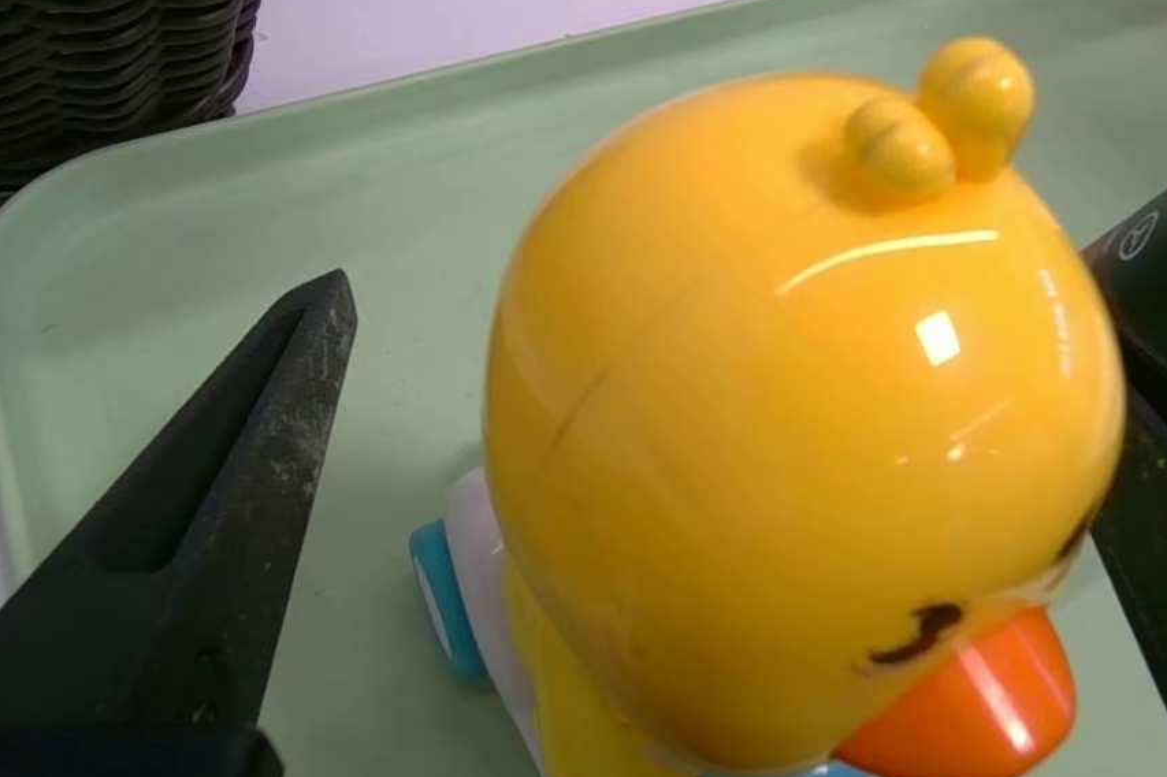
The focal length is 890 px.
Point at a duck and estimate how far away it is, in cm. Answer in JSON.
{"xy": [787, 420], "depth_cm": 5.5}
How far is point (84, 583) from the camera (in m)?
0.071
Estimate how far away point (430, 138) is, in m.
0.220
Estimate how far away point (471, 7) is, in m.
0.261
